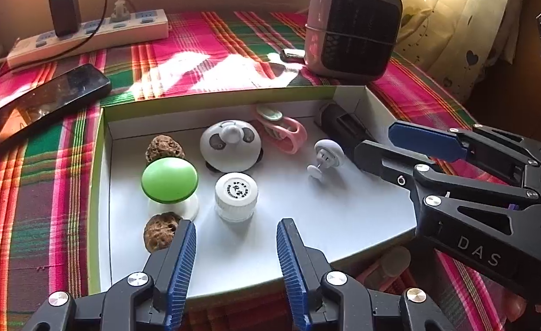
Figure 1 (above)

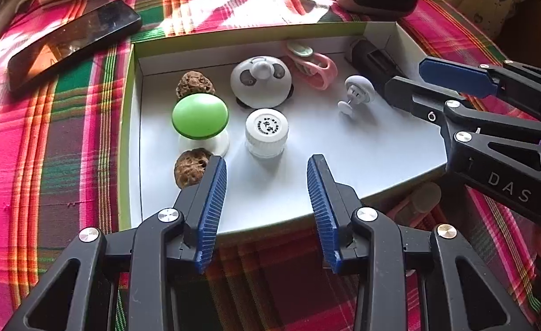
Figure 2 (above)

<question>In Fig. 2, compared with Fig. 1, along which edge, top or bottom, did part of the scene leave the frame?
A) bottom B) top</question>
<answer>B)</answer>
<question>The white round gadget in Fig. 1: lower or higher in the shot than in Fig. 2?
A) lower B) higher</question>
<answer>A)</answer>
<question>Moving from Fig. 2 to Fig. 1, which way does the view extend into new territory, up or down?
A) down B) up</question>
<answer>B)</answer>
